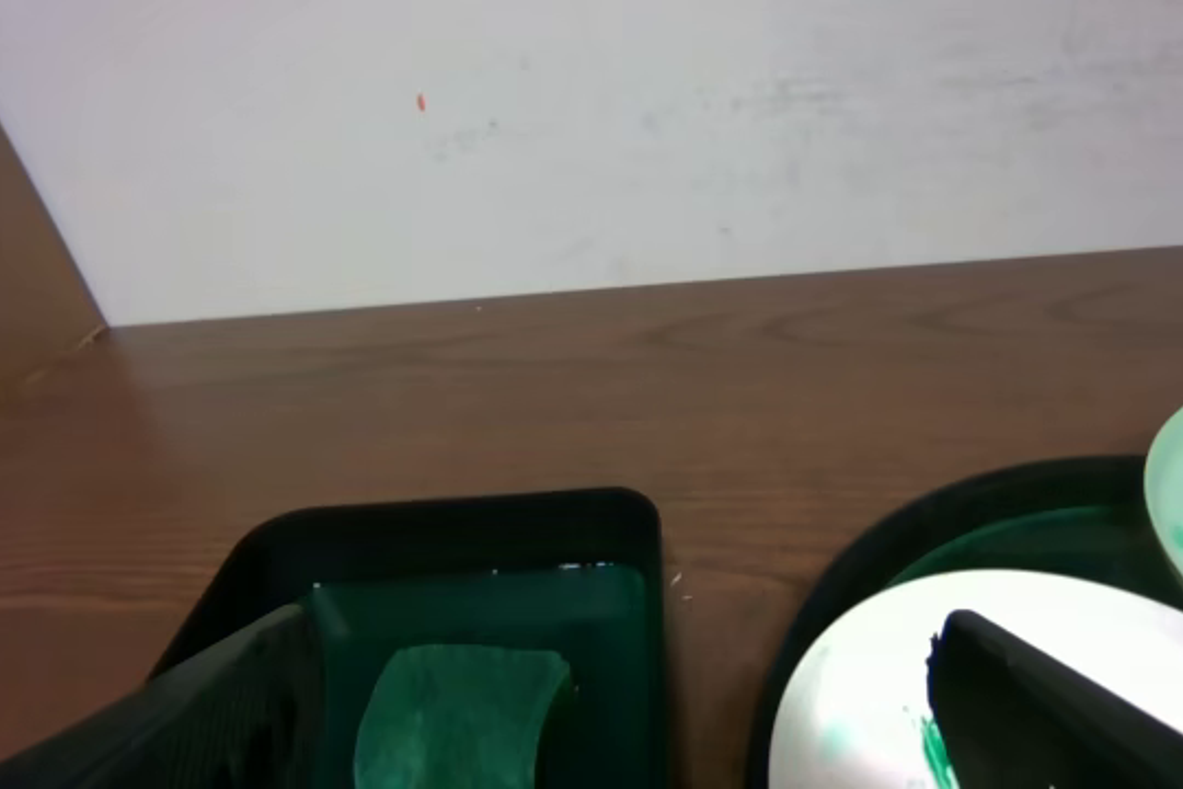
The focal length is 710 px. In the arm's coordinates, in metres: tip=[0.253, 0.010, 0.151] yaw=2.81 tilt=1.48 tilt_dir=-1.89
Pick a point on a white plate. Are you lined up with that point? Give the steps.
White plate: at (864, 680)
Going straight down, the gripper lands: below the image
Offset right in the image ≈ 0.072 m
Offset up in the image ≈ 0.101 m
Image right, in the arm's axes = (cos(yaw), sin(yaw)) = (cos(2.81), sin(2.81)) = (-0.946, 0.326)
Image up, in the arm's axes = (-sin(yaw), cos(yaw)) = (-0.326, -0.946)
Move = offset right * image right + offset up * image up = 0.072 * (-0.946, 0.326) + 0.101 * (-0.326, -0.946) = (-0.101, -0.072) m
Goal = tip + move = (0.253, 0.010) + (-0.101, -0.072) = (0.152, -0.062) m
Distance to move = sqrt((-0.101)^2 + (-0.072)^2) = 0.124 m
Lined up (within 0.02 m)? 0.124 >= 0.02, so no
